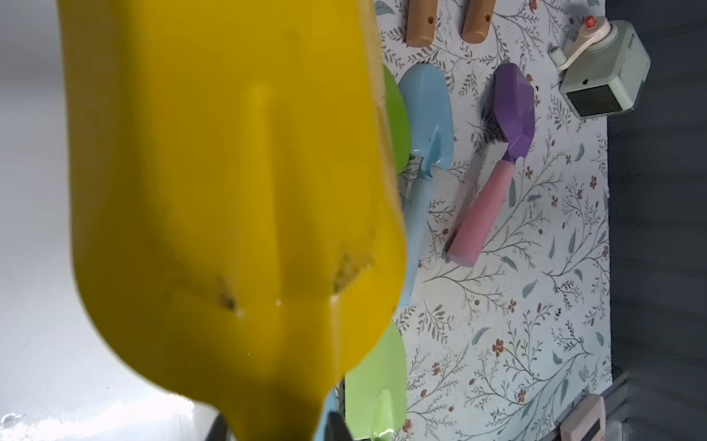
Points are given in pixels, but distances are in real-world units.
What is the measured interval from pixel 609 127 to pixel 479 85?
0.305 metres

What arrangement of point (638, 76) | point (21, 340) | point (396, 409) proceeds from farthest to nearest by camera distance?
1. point (638, 76)
2. point (396, 409)
3. point (21, 340)

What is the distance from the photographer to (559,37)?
50.2 centimetres

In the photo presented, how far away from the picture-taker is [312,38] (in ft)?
0.207

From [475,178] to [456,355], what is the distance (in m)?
0.167

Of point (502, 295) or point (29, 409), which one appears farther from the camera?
point (502, 295)

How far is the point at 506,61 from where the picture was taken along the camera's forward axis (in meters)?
0.443

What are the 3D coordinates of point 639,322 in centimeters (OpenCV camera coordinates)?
(39.0, 13.5, 64.3)

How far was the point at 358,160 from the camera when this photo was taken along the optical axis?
0.219ft

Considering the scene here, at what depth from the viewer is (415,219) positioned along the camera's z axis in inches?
13.23

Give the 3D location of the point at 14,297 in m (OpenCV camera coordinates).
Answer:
(-0.177, 0.038, 0.172)

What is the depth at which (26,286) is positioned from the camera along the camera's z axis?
0.575 ft

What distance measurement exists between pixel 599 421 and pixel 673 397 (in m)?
0.125

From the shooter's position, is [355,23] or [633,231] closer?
[355,23]

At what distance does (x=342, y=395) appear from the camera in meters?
0.319

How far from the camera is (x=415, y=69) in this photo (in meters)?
0.355

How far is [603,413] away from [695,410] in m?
0.123

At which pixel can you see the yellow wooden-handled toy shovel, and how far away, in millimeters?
[219, 109], 55 millimeters
